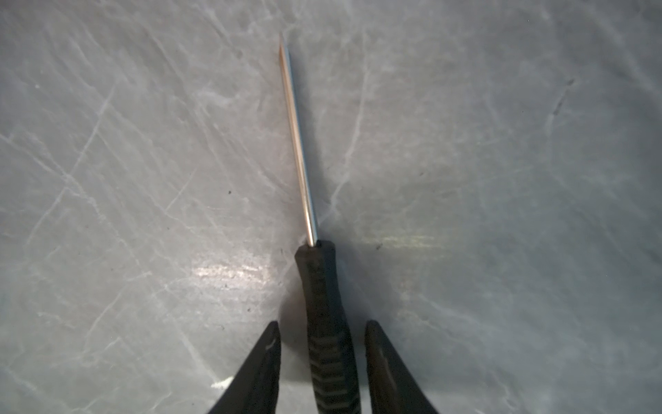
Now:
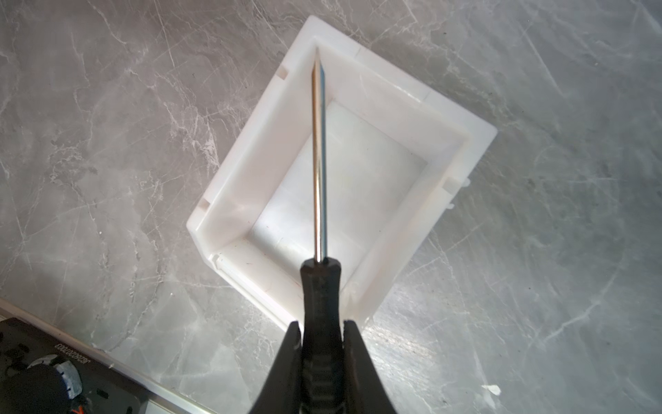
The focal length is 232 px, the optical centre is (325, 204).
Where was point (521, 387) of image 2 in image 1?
hidden
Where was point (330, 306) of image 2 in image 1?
on the gripper
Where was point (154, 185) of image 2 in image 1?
out of view
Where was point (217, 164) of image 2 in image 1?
out of view
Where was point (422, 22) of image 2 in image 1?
out of view
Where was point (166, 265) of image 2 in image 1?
out of view
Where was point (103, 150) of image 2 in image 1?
out of view
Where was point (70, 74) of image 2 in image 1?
out of view
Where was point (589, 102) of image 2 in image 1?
out of view
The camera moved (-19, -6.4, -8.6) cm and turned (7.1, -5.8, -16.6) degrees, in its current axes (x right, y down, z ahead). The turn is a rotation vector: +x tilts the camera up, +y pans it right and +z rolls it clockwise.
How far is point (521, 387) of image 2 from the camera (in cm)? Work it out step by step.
Match in image 1: hidden, so can't triangulate
Depth by eye ≈ 18.3 cm
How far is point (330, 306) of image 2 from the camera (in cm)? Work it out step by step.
Match in image 1: it moves with the camera, so can't triangulate
Depth by eye ≈ 8.7 cm
